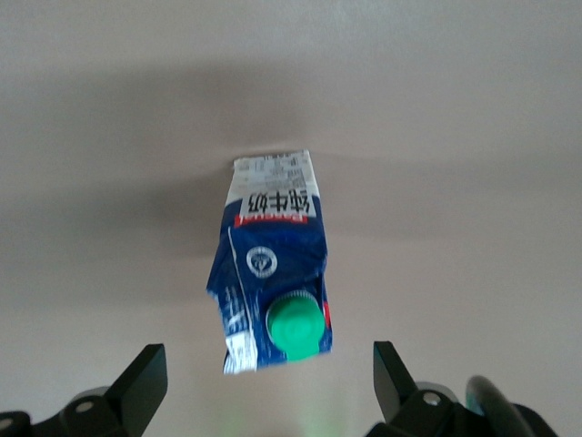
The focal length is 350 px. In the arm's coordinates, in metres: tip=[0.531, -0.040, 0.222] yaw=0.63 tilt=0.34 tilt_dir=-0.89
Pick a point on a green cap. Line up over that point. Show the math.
Green cap: pixel (295, 327)
Spot straight below the gripper: (270, 317)
Offset right in the picture ≈ 0.012 m
Offset up in the picture ≈ -0.007 m
Picture right, in the arm's axes = (cos(yaw), sin(yaw)) = (cos(0.63), sin(0.63)) = (0.808, 0.589)
Picture up, in the arm's axes = (-sin(yaw), cos(yaw)) = (-0.589, 0.808)
Move = offset right × picture right + offset up × picture up = 0.012 × (0.808, 0.589) + (-0.007) × (-0.589, 0.808) = (0.014, 0.001) m
Goal = tip + move = (0.531, -0.040) + (0.014, 0.001) = (0.545, -0.039) m
Distance to move = √(0.014² + 0.001²) = 0.014 m
Already lined up (within 0.02 m)? 0.014 < 0.02, so yes
